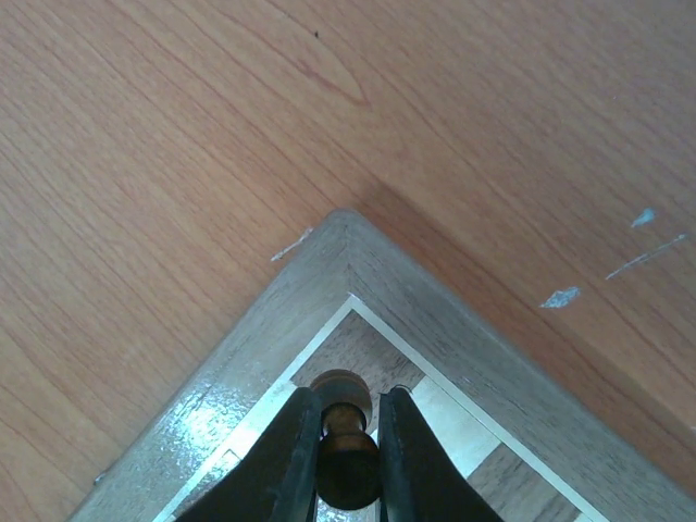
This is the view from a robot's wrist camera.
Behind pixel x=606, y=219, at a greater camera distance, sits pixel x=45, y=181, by 28 mm.
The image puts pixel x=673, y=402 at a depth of 142 mm.
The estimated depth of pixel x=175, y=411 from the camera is 140 mm.
